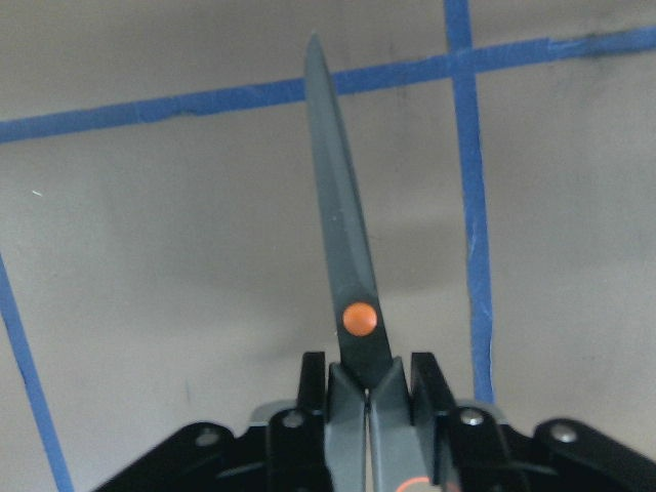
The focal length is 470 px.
How far from the camera would you say the blade is?

142 mm

Is the breadth of the blade smaller than 30 mm?

Yes

Quick question, how long is the blade?

104 mm

